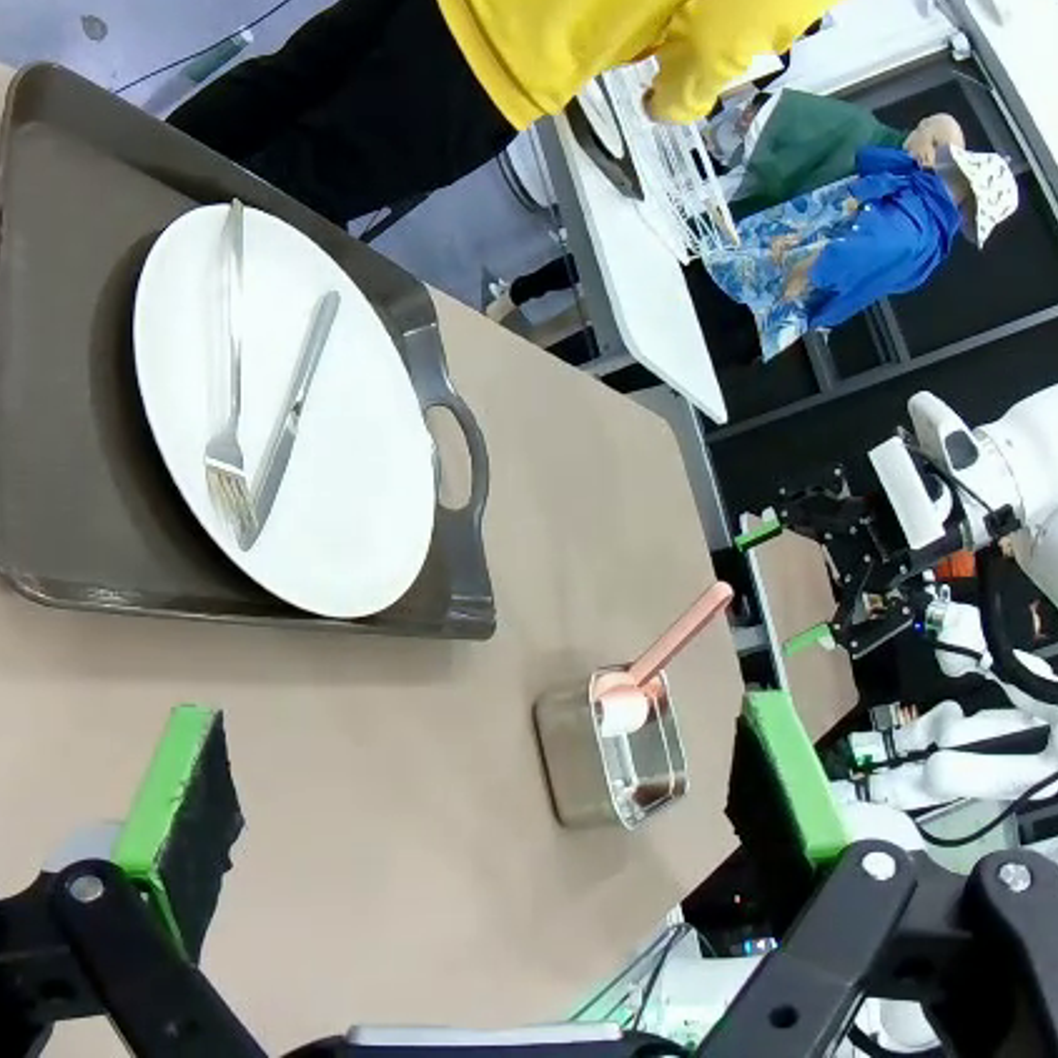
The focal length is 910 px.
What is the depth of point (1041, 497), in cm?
59.9
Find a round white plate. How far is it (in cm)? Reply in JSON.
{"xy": [347, 537], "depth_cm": 53.1}
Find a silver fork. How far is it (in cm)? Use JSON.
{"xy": [224, 455], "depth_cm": 46.2}
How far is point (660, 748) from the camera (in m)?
0.788
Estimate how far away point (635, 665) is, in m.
0.715
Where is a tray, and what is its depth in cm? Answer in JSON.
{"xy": [89, 530], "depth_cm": 38.5}
